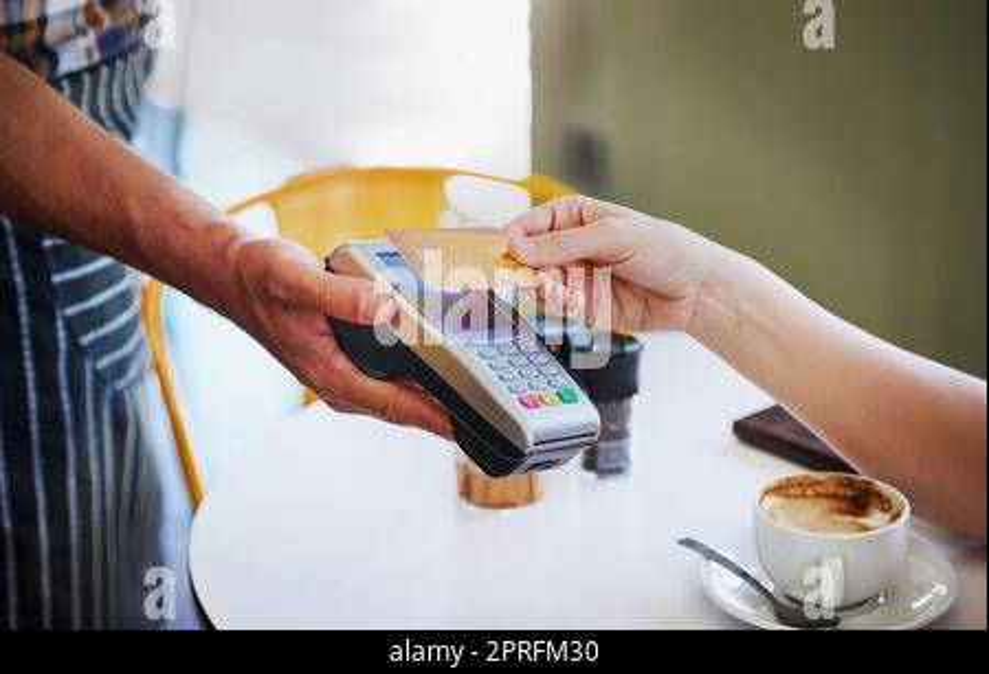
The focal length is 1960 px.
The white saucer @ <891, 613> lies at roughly 109 cm from the camera.
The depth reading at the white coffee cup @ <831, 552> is 106 cm.
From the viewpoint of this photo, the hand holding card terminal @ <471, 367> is 106 cm away.
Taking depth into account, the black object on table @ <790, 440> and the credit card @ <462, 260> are 25 cm apart.
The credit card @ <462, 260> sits 111 cm from the camera.
